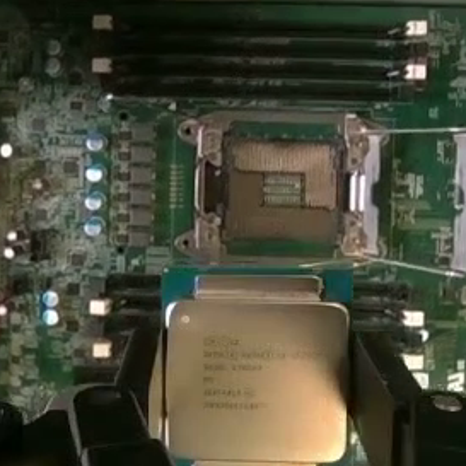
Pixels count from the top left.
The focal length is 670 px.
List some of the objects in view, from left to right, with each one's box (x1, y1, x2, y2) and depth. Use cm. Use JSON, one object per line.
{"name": "metal CPU socket", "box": [164, 300, 350, 464], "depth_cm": 13.6}
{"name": "metal CPU socket", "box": [224, 138, 341, 244], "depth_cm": 33.0}

